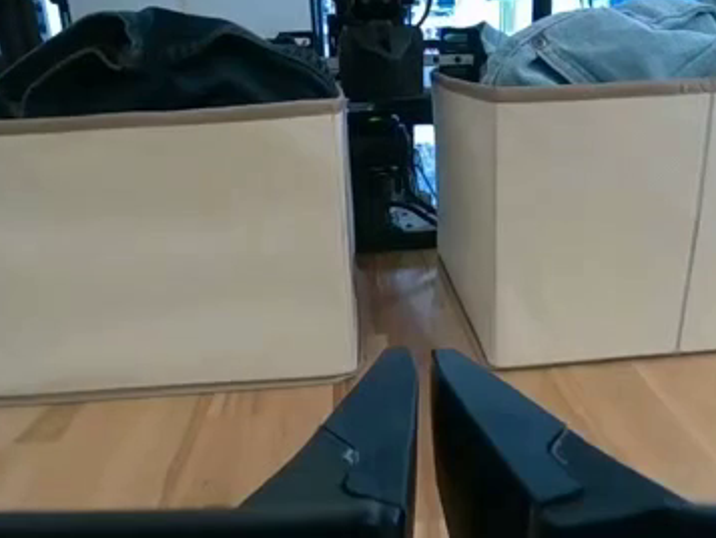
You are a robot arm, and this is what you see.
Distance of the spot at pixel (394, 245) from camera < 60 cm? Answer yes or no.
no

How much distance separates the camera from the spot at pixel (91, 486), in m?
0.390 m

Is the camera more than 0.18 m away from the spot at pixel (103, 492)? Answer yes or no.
yes

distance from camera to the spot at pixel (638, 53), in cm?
42.2 cm

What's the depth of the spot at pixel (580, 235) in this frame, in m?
0.445 m

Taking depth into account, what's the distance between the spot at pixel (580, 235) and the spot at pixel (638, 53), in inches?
5.0 in

